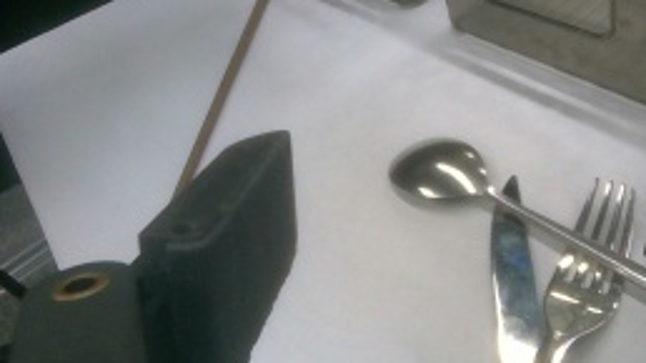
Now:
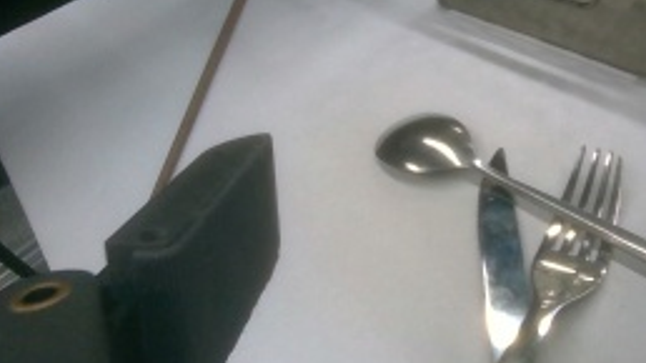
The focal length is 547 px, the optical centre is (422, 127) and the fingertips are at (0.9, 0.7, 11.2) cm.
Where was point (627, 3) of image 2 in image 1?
[641, 36]
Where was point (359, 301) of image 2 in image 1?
[373, 326]
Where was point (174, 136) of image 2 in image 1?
[189, 151]
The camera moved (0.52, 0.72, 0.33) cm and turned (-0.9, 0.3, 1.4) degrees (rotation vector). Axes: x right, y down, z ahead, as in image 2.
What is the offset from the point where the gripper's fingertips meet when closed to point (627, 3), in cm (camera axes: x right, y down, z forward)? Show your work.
Same point in image 1: (641, 36)
Lens distortion: small
Without the rotation = (641, 36) rotated by (0.9, -0.3, -1.4) degrees = (636, 22)
Shift in y = 22 - 3 = 19 px
Pixels from centre = 22 - 127 = -105 px
Depth = (focal length * move down - pixels from centre * move ahead) / shift = (547 * 0.72 - (-105) * 0.33) / 19 = (393.84 - (-34.65)) / 19 = 428.49 / 19 = 22.6 cm
Right of the camera = (x - centre x) * depth / focal length = (627 - 422) * 22.6 / 547 = 8.5 cm
Down from the camera = (y - centre y) * depth / focal length = (3 - 127) * 22.6 / 547 = -5.1 cm
Offset = (right, down, depth) - fingertips = (8.5, -5.1, 22.6) - (0.9, 0.7, 11.2) = (7.6, -5.8, 11.4) cm
Would closing now pinch that exact spot? no
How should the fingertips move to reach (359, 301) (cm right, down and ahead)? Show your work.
Same point in image 1: (373, 326)
Lens distortion: small
Without the rotation = (373, 326) rotated by (0.9, -0.3, -1.4) degrees = (375, 318)
Shift in y = 318 - 301 = 17 px
Pixels from centre = 318 - 127 = 191 px
Depth = (focal length * move down - pixels from centre * move ahead) / shift = (547 * 0.72 - 191 * 0.33) / 17 = (393.84 - 63.03) / 17 = 330.81 / 17 = 19.5 cm
Right of the camera = (x - centre x) * depth / focal length = (359 - 422) * 19.5 / 547 = -2.2 cm
Down from the camera = (y - centre y) * depth / focal length = (301 - 127) * 19.5 / 547 = 6.2 cm
Offset = (right, down, depth) - fingertips = (-2.2, 6.2, 19.5) - (0.9, 0.7, 11.2) = (-3.1, 5.5, 8.3) cm
Would closing now pinch that exact spot? no
